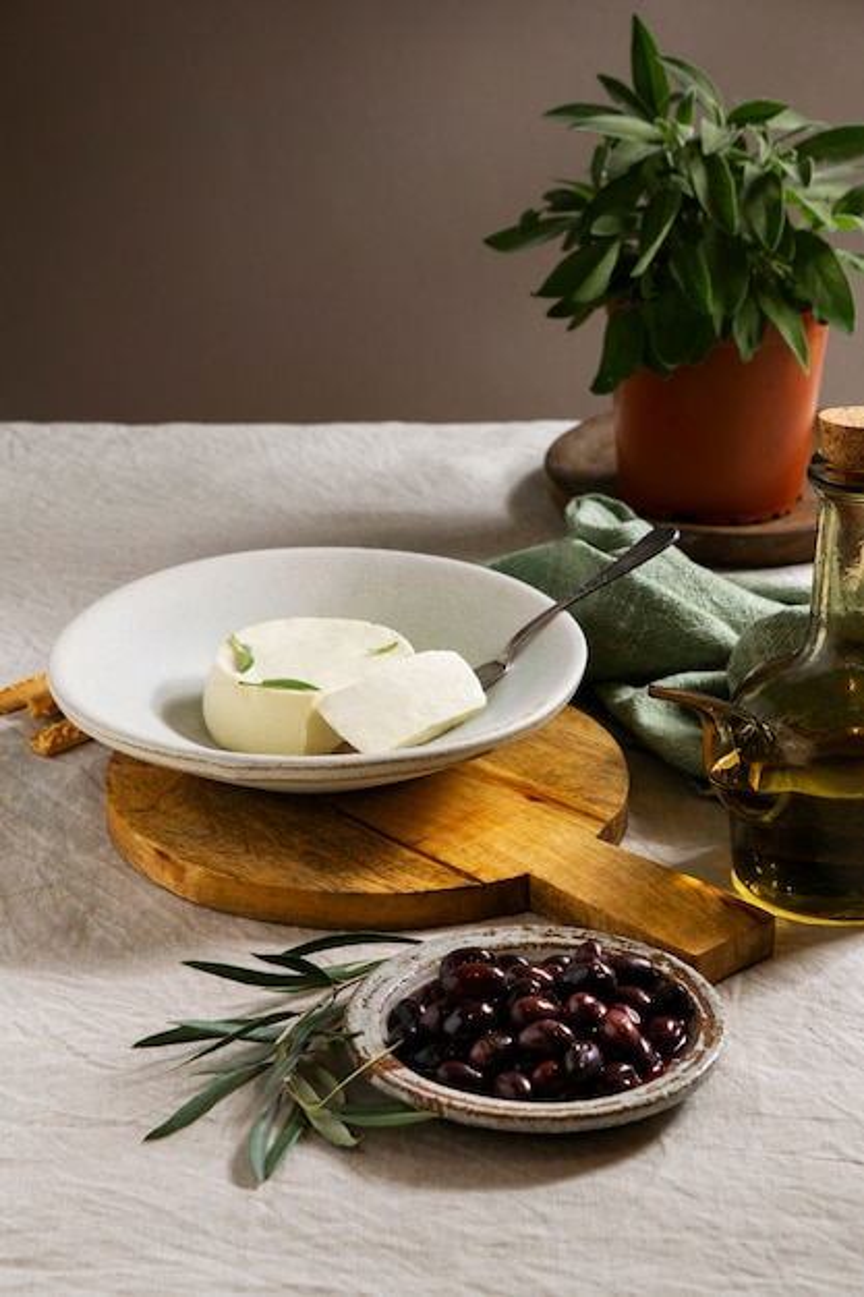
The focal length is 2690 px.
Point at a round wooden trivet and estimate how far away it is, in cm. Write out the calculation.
Location: (436, 850)
Edges: (112, 825), (771, 918)
Size in the image = sqrt((771 - 112)**2 + (918 - 825)**2) = 666 px
Actual size ~ 26.8 cm
Distance from the camera = focal length * actual size / size in the image = 2690 * 26.8 / 666 = 108.2 cm
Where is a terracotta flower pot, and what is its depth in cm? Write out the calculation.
Location: (720, 434)
Edges: (618, 487), (821, 376)
Size in the image = sqrt((821 - 618)**2 + (487 - 376)**2) = 231 px
Actual size ~ 12.4 cm
Distance from the camera = focal length * actual size / size in the image = 2690 * 12.4 / 231 = 144.4 cm
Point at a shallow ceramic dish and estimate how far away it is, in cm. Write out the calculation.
Location: (235, 591)
Edges: (48, 670), (583, 645)
Size in the image = sqrt((583 - 48)**2 + (670 - 645)**2) = 536 px
Actual size ~ 24.1 cm
Distance from the camera = focal length * actual size / size in the image = 2690 * 24.1 / 536 = 120.9 cm
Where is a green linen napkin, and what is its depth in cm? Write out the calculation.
Location: (659, 624)
Edges: (535, 545), (738, 678)
Size in the image = sqrt((738 - 535)**2 + (678 - 545)**2) = 243 px
Actual size ~ 11.2 cm
Distance from the camera = focal length * actual size / size in the image = 2690 * 11.2 / 243 = 124.0 cm
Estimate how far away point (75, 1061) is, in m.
0.97
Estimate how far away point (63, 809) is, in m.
1.16
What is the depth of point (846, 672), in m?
1.03
